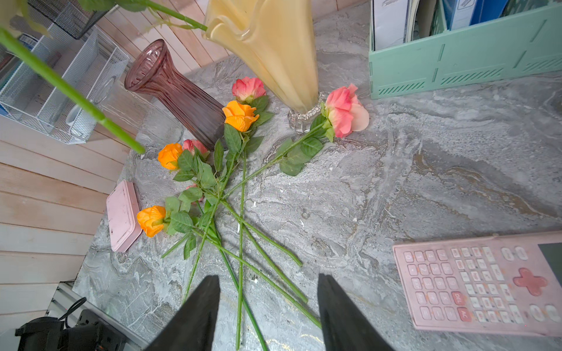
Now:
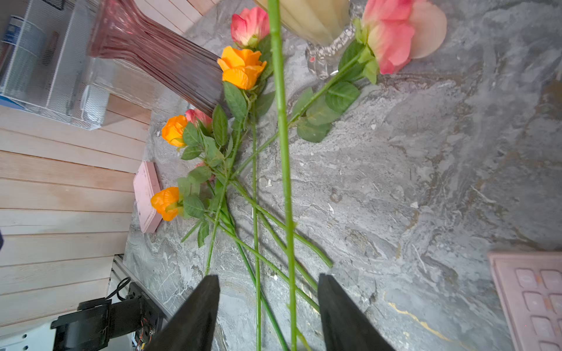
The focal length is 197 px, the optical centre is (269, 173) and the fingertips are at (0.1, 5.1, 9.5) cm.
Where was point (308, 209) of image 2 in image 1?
[285, 224]
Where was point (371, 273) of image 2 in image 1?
[329, 267]
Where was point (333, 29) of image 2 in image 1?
[308, 106]
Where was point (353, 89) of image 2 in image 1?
[319, 143]
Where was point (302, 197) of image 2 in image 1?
[281, 215]
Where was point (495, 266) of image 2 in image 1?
[395, 253]
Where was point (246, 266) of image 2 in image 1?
[230, 274]
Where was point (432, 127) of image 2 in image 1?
[364, 172]
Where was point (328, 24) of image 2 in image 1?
[306, 102]
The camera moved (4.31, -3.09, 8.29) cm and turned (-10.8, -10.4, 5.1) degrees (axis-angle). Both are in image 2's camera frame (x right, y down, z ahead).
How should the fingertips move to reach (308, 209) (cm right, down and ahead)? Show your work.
Match in image 1: (285, 224)
Lens distortion: small, but non-square pixels can throw off triangulation
Estimated depth ≈ 25.7 cm
Right of the camera ≈ 5.0 cm
Down from the camera ≈ 4.4 cm
Offset = (right, down, depth) - fingertips = (5.0, 4.4, 25.7) - (0.1, 5.1, 9.5) = (4.9, -0.7, 16.2) cm
If I closed now, would that point be between the fingertips? no
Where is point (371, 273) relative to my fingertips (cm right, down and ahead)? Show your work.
Match in image 1: (329, 267)
Lens distortion: small
Corrected for the turn = (329, 267) rotated by (10.8, 10.4, -5.1) degrees = (372, 223)
Disparity in y = 223 - 273 = -50 px
Pixels from centre = 223 - 173 = 50 px
Depth = (focal length * move down - pixels from centre * move ahead) / disparity = (197 * (-3.09) - 50 * 8.29) / (-50) = (-608.73 - 414.5) / (-50) = -1023.23 / (-50) = 20.5 cm
Right of the camera ≈ 10.7 cm
Down from the camera ≈ 9.7 cm
Offset = (right, down, depth) - fingertips = (10.7, 9.7, 20.5) - (0.1, 5.1, 9.5) = (10.6, 4.6, 11.0) cm
If I closed now, would that point be between the fingertips? no
